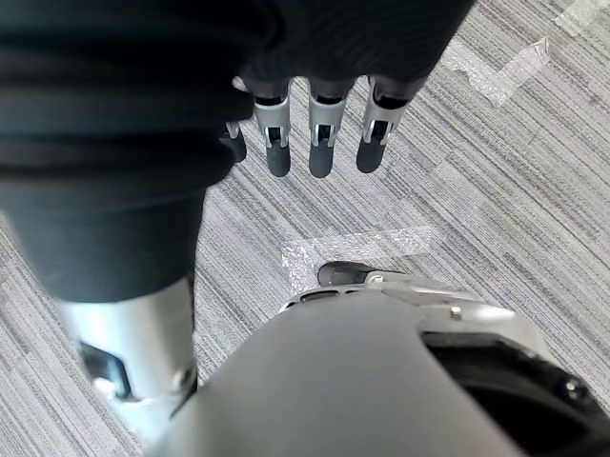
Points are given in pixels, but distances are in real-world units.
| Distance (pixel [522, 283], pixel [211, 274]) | 64.3 cm |
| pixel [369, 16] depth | 6.2 cm |
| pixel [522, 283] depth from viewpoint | 56.3 cm |
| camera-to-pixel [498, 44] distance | 57.0 cm |
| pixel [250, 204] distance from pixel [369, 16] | 58.4 cm |
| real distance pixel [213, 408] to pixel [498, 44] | 78.4 cm |
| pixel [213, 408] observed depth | 7.2 cm |
